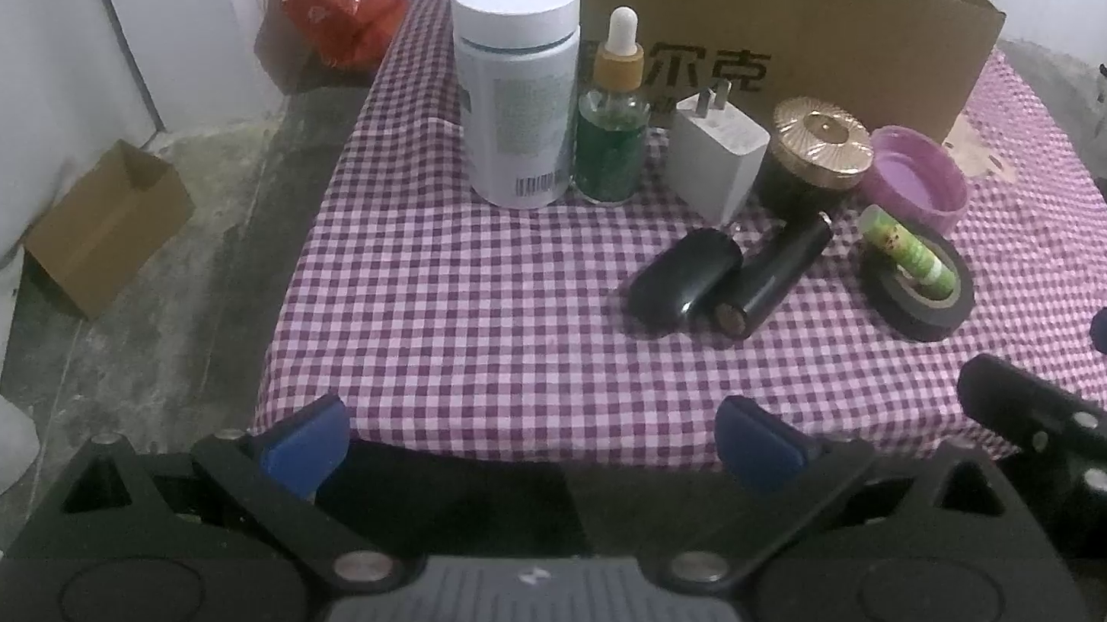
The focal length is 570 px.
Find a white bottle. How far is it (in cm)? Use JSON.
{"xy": [516, 84], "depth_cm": 22.0}
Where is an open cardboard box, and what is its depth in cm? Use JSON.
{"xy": [817, 54], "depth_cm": 27.7}
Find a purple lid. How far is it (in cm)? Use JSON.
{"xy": [916, 180], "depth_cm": 30.0}
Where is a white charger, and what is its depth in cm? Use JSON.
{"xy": [718, 161], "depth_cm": 25.1}
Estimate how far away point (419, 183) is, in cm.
29.3
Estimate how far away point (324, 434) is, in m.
0.113
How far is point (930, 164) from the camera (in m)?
0.297
